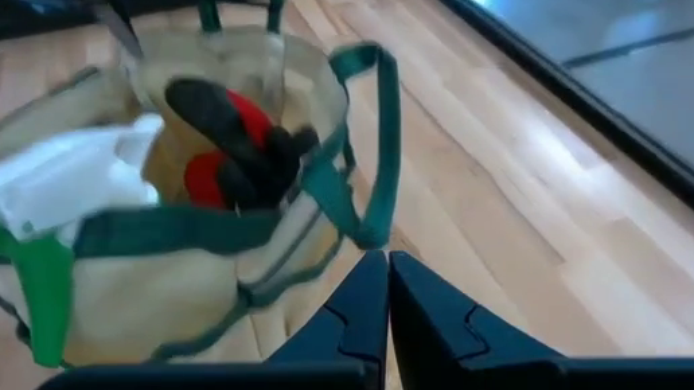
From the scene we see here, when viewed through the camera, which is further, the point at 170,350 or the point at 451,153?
the point at 451,153

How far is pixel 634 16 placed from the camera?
224.6 cm

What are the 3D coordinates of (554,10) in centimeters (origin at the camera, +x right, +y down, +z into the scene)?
(110.2, -98.1, 230.1)

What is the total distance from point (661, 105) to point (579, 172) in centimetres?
178.9

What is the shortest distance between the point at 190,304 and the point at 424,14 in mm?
508

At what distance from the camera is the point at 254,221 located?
17.1 centimetres

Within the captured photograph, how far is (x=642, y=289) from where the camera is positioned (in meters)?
0.30

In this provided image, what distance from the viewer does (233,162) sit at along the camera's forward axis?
0.23 meters

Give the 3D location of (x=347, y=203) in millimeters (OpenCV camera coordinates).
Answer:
(0, 4, 176)

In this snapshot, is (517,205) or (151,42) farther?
(517,205)

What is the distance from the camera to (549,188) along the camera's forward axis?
1.188 feet

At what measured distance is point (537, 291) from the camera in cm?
29.9

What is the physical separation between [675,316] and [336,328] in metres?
0.32

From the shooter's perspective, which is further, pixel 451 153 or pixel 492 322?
pixel 451 153

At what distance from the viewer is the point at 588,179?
368 millimetres

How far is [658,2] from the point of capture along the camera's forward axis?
2.35 m

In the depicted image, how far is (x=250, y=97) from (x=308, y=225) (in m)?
0.12
